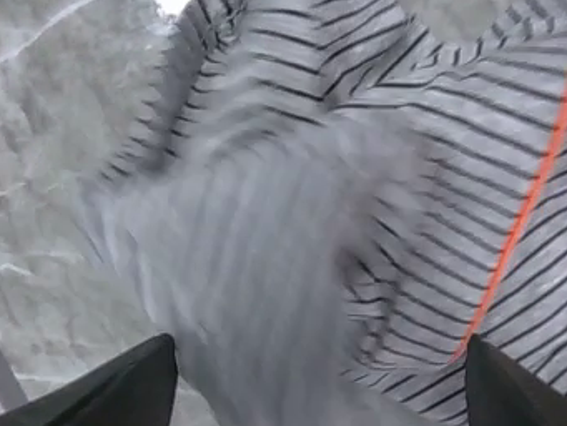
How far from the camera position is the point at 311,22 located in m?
0.198

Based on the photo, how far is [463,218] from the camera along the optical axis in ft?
0.630

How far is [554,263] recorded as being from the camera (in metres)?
0.195

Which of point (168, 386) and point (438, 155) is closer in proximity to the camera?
point (168, 386)

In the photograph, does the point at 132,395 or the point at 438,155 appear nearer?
the point at 132,395

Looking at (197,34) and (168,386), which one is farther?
(197,34)

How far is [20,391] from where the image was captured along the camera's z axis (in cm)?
25.7

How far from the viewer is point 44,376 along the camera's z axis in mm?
254

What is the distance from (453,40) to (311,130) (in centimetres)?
5.3

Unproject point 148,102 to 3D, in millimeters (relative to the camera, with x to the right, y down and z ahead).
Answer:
(-43, -36, 221)

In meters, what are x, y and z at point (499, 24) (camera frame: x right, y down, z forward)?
(0.066, -0.057, 0.199)

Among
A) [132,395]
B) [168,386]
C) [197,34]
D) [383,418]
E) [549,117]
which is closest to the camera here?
[132,395]

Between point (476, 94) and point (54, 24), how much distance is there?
13.5 cm

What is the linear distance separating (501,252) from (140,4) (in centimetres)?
13.6

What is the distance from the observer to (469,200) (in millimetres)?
192

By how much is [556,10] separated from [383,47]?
0.053 m

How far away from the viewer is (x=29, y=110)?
0.228 meters

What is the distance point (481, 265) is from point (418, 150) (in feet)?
0.131

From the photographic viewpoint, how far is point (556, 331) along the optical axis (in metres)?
0.199

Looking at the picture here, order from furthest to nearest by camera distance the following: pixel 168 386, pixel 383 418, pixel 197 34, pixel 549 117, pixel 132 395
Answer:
pixel 383 418 > pixel 197 34 > pixel 549 117 > pixel 168 386 > pixel 132 395

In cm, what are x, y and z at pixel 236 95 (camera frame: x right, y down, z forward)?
(-1.4, -3.5, 20.5)

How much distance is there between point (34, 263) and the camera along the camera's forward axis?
9.53 inches

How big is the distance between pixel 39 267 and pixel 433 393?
0.148 m
